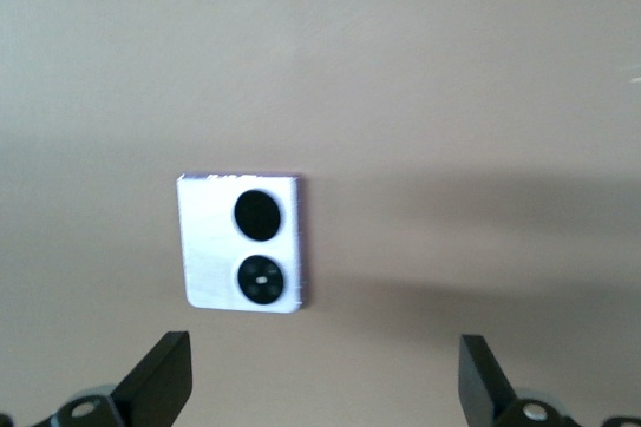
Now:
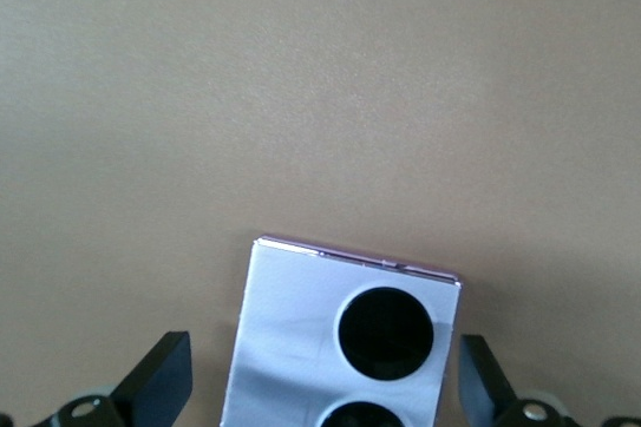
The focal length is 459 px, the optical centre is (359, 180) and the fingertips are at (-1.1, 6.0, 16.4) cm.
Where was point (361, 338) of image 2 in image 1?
[247, 219]
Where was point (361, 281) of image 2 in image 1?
[239, 189]
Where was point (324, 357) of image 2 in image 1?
[229, 235]
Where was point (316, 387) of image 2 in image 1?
[229, 252]
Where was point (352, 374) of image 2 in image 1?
[246, 241]
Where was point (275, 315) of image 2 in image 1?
[199, 217]
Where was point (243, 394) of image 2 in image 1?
[193, 263]
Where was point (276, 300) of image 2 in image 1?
[197, 208]
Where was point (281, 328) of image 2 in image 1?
[204, 223]
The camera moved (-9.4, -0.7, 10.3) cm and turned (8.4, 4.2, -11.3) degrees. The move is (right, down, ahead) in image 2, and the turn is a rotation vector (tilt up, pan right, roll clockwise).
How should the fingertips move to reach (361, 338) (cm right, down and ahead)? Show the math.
In image 1: (247, 219)
Lens distortion: small
With the camera's turn undone = (247, 219) rotated by (-8.4, -4.2, 11.3) degrees = (196, 262)
Parallax in x = 196 − 361 = -165 px
Pixels from centre = 196 − 359 = -163 px
Depth = (focal length × move right − pixels from centre × move ahead) ÷ parallax = (459 × (-9.4) − (-163) × 10.3) ÷ (-165) = (-4314.6 − (-1678.9)) ÷ (-165) = -2635.7 ÷ (-165) = 16.0 cm
Right of the camera = (x − centre x) × depth ÷ focal length = (361 − 359) × 16.0 ÷ 459 = 0.1 cm
Down from the camera = (y − centre y) × depth ÷ focal length = (338 − 180) × 16.0 ÷ 459 = 5.5 cm
From the fingertips = (right, down, depth) − fingertips = (0.1, 5.5, 16.0) − (-1.1, 6.0, 16.4) = (1.2, -0.5, -0.4) cm
Between the fingers? yes
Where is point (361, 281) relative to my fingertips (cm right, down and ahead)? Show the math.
In image 1: (239, 189)
Lens distortion: small
With the camera's turn undone = (239, 189) rotated by (-8.4, -4.2, 11.3) degrees = (195, 229)
Parallax in x = 195 − 361 = -166 px
Pixels from centre = 195 − 359 = -164 px
Depth = (focal length × move right − pixels from centre × move ahead) ÷ parallax = (459 × (-9.4) − (-164) × 10.3) ÷ (-166) = (-4314.6 − (-1689.2)) ÷ (-166) = -2625.4 ÷ (-166) = 15.8 cm
Right of the camera = (x − centre x) × depth ÷ focal length = (361 − 359) × 15.8 ÷ 459 = 0.1 cm
Down from the camera = (y − centre y) × depth ÷ focal length = (281 − 180) × 15.8 ÷ 459 = 3.5 cm
From the fingertips = (right, down, depth) − fingertips = (0.1, 3.5, 15.8) − (-1.1, 6.0, 16.4) = (1.2, -2.5, -0.6) cm
Between the fingers? no
